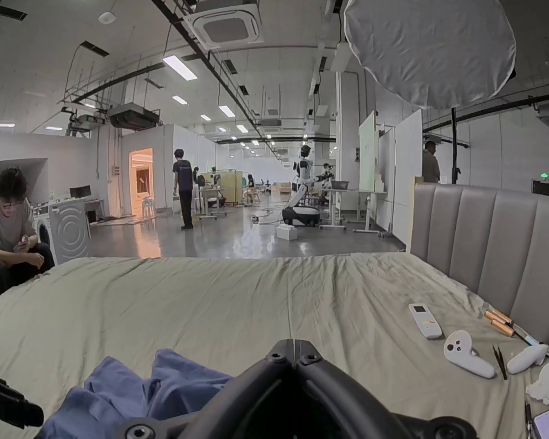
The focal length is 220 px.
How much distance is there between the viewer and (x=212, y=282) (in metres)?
0.736

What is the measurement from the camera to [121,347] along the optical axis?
14.63 inches

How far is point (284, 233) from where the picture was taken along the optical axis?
3248 millimetres

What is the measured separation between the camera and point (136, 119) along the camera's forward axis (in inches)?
224.54

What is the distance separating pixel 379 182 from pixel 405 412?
365.4 cm

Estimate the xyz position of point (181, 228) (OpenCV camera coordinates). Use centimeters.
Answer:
(-198.9, 14.9, 456.7)

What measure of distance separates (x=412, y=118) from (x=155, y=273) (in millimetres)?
3005

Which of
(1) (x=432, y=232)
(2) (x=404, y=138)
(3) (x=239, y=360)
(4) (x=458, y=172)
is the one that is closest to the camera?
(3) (x=239, y=360)

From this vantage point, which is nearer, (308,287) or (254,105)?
(308,287)

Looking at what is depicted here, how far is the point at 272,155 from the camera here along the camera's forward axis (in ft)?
23.171

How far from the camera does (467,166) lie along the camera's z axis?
20.202 ft

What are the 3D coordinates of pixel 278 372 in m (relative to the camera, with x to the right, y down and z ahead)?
(0.001, 0.060, 0.075)

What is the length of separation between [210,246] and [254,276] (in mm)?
2515

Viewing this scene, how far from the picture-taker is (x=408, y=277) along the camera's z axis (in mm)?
686

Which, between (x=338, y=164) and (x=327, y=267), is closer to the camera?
(x=327, y=267)

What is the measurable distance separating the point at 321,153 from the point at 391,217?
168.24 inches

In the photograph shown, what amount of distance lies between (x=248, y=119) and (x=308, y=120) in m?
2.021

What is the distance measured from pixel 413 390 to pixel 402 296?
359mm

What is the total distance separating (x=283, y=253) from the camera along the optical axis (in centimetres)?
265.8

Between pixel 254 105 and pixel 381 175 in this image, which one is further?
pixel 254 105

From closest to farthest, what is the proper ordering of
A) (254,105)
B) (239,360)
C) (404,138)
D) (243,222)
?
(239,360) → (404,138) → (243,222) → (254,105)

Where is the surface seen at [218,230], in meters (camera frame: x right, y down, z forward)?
(-1.061, 0.187, 4.164)

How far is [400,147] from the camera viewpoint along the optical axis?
2.752 meters
